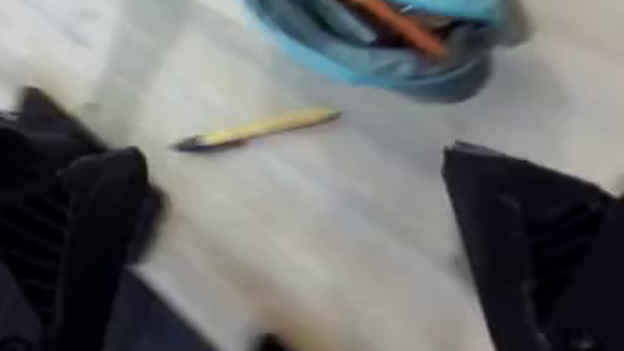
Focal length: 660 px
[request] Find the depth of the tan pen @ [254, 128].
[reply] Approx. 0.482 meters
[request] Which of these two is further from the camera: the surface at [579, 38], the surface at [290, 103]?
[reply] The surface at [290, 103]
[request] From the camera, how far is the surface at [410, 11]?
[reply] Approx. 0.391 meters
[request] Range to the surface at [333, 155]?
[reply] Approx. 0.457 meters
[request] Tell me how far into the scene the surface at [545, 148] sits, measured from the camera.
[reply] Approx. 0.387 meters
